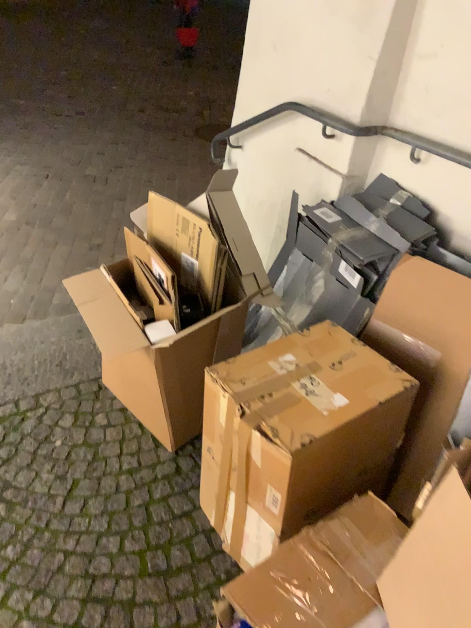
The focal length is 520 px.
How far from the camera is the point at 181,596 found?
1.30 m

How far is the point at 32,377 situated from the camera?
1.95 m

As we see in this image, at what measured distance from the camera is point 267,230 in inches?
93.3

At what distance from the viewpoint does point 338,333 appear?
1.44 metres

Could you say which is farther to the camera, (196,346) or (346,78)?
(346,78)

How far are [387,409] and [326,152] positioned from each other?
1131mm

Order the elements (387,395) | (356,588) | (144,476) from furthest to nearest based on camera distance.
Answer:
(144,476)
(387,395)
(356,588)

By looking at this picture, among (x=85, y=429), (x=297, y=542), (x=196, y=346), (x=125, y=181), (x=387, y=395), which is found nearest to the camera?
(x=297, y=542)

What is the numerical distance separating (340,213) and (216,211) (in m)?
0.47

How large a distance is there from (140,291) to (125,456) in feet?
1.72

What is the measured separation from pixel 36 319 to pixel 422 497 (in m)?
2.20

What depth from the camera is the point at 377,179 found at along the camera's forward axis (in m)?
1.84

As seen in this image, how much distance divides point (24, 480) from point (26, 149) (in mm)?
4056

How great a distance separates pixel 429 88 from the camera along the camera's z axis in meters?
1.66

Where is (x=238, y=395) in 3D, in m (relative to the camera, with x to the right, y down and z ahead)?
(0.01, 0.20, 1.18)

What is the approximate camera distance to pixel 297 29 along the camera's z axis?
2027 mm

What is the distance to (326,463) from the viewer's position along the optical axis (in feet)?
3.72

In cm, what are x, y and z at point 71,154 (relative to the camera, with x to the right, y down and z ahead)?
(-152, -142, 487)

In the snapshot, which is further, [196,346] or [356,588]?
[196,346]

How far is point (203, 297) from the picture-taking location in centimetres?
149

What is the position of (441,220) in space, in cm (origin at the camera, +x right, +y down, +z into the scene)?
(67, -28, 170)

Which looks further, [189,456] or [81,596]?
[189,456]

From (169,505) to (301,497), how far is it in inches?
21.7
